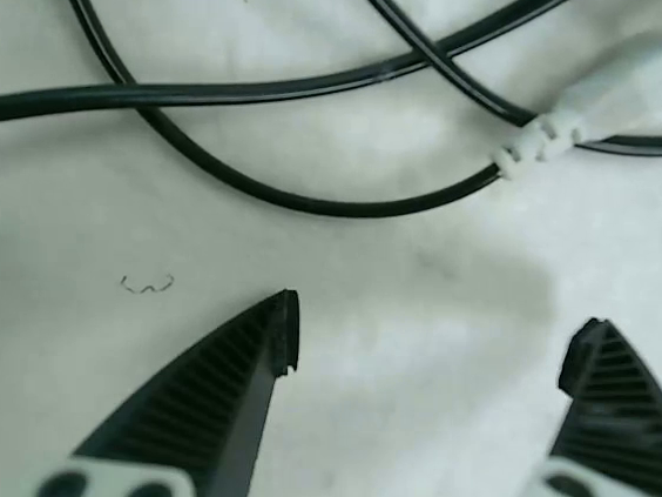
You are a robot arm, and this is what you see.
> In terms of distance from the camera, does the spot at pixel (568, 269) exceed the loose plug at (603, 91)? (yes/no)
Yes
